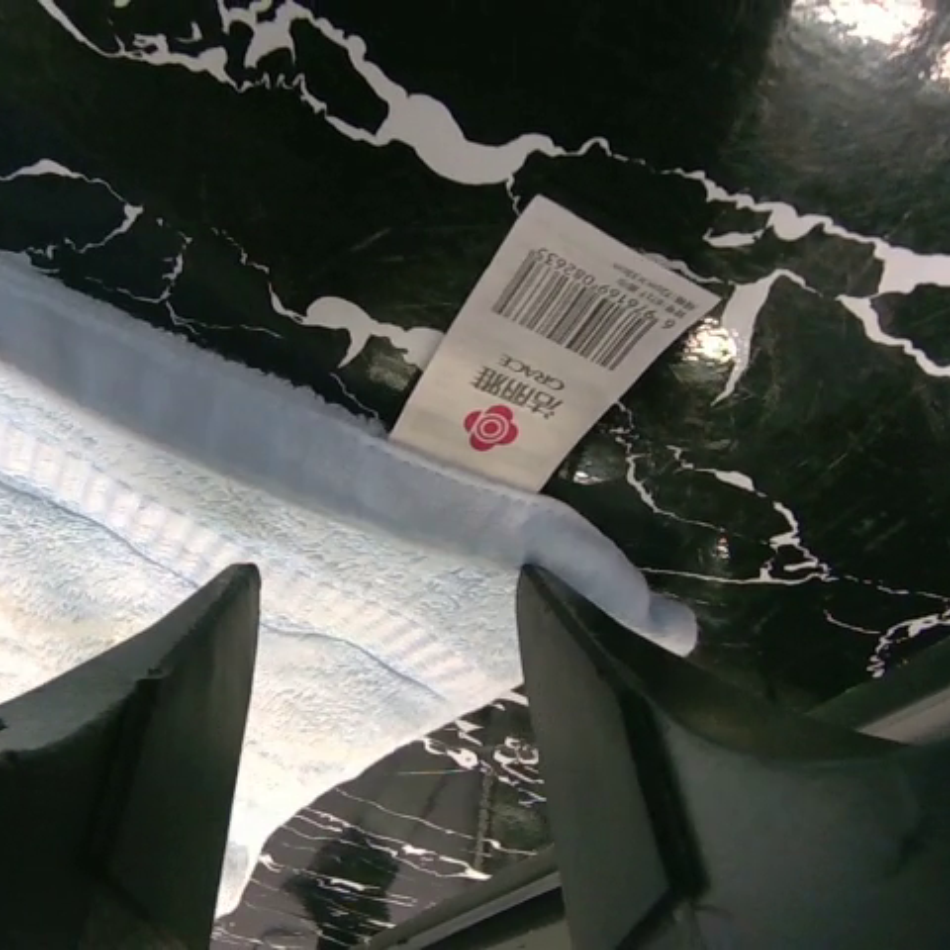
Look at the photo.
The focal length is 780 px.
Would the label make it through a 1 centimeter-wide passage?
no
Which is closer to where the photo was taken from, the towel or the label?
The label is nearer the lens.
